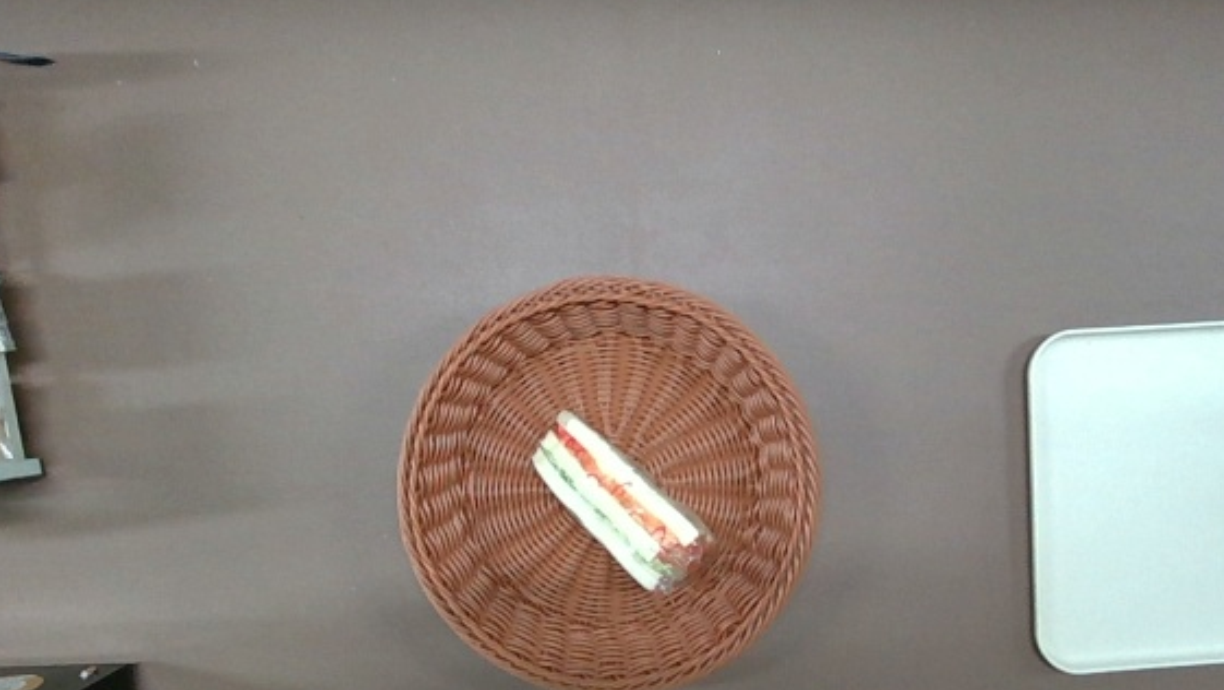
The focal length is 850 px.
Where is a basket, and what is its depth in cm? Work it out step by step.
Location: (644, 359)
Edges: (400, 486), (819, 486)
Size in pixels = 819 - 400 = 419 px
True size ≈ 29.0 cm
Depth = focal length × true size / size in pixels = 850 × 29.0 / 419 = 58.8 cm
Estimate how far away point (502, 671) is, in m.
0.65
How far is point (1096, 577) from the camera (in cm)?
65.0
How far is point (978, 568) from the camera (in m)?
0.65
